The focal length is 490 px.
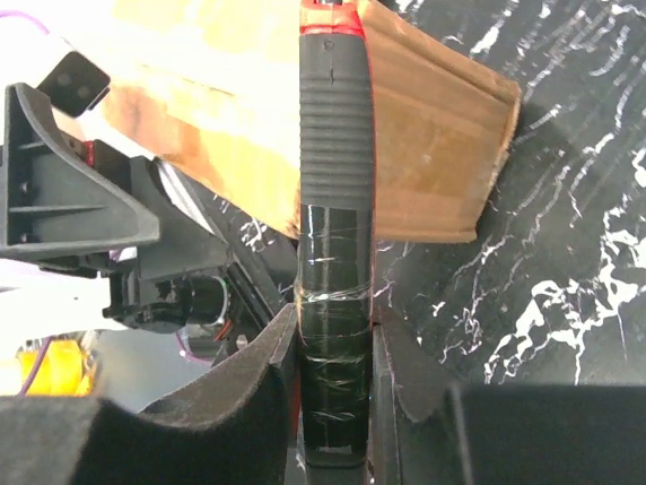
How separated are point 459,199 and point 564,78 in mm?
133

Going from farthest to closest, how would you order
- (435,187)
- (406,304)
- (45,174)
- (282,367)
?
(406,304) → (435,187) → (45,174) → (282,367)

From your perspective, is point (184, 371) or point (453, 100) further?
point (184, 371)

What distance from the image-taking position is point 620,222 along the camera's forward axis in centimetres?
33.5

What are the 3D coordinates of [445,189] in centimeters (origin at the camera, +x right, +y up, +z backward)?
(8.9, 3.8, -35.0)

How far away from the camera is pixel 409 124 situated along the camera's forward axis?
29.7 centimetres

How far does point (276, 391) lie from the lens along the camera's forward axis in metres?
0.097

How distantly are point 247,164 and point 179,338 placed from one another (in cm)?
49.5

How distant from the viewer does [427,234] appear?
355mm

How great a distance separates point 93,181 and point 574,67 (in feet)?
1.166

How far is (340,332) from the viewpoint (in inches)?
4.53

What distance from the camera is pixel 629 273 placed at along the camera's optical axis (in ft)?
1.070

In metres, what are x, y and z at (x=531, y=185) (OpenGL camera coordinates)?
(0.170, 0.046, -0.386)

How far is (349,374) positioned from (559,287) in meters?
0.299

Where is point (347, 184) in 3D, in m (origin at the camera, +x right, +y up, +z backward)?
(0.006, 0.013, -0.112)

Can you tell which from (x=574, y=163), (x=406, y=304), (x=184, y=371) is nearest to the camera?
(x=574, y=163)

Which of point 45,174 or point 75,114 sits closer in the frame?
point 45,174

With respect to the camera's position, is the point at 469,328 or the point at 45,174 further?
the point at 469,328

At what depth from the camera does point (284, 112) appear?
0.870 feet

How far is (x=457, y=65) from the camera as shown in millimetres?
305

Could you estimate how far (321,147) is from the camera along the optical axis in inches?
4.38

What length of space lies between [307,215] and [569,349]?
0.310m

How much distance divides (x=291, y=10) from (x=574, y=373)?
1.016ft
